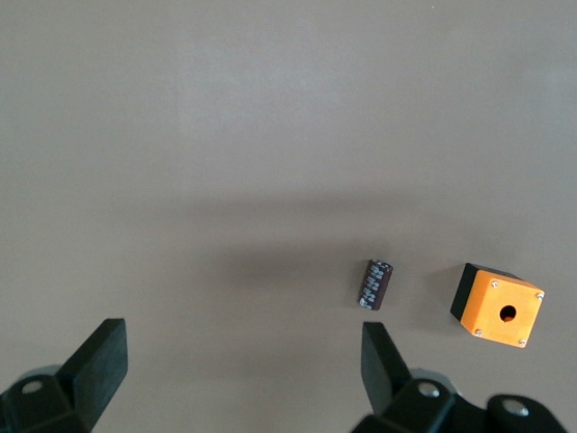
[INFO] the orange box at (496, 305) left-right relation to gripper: right
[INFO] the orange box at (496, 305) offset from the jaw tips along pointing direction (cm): 32
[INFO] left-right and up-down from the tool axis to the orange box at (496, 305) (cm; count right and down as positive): [29, 13]
